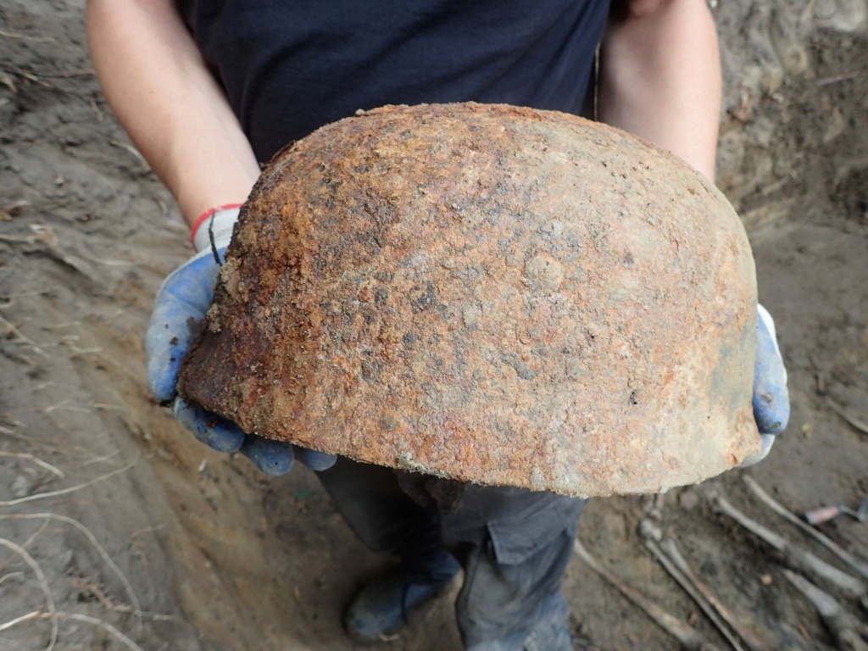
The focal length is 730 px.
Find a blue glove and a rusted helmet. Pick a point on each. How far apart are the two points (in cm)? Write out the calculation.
Blue glove: at (179, 340), depth: about 39.4 cm
Rusted helmet: at (486, 303), depth: about 29.1 cm
Gap in the image plane: about 16.0 cm
Depth gap = 39.4 - 29.1 = 10.3 cm
Distance = sqrt(gap in the image plane^2 + depth gap^2) = sqrt(16.0^2 + 10.3^2) = 19.0 cm
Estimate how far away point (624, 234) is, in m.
0.30
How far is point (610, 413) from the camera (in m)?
0.29
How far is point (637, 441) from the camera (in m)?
0.30
